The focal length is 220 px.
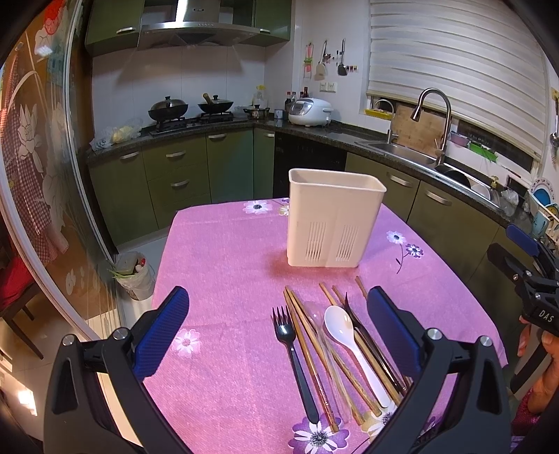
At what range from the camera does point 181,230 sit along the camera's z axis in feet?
1.471

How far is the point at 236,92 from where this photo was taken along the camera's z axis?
5.999 feet

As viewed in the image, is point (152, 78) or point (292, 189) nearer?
point (292, 189)

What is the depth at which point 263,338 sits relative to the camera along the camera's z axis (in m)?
0.258

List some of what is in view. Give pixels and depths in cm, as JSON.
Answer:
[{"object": "black fork", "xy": [293, 357], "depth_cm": 23.6}, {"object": "white spoon", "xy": [349, 346], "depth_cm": 24.3}, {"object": "white holder", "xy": [334, 223], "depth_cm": 31.5}, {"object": "worktop", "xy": [223, 265], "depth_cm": 36.8}]

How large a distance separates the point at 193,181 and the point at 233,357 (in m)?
1.477

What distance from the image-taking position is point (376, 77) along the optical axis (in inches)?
46.86

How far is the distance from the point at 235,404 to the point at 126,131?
5.569ft

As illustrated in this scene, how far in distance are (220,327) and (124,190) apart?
4.509 feet

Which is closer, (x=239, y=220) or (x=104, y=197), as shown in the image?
(x=239, y=220)

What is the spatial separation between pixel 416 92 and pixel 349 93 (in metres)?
0.540

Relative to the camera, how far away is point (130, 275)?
983mm

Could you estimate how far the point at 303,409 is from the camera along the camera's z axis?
0.583 ft

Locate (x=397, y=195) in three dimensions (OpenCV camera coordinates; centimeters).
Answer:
(54.1, -15.3, 85.5)

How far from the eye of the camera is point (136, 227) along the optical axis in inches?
53.24

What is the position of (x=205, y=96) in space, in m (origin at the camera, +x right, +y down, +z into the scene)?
(-0.508, -0.951, 1.260)

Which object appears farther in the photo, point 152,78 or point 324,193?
point 152,78

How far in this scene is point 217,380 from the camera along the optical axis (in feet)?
0.665
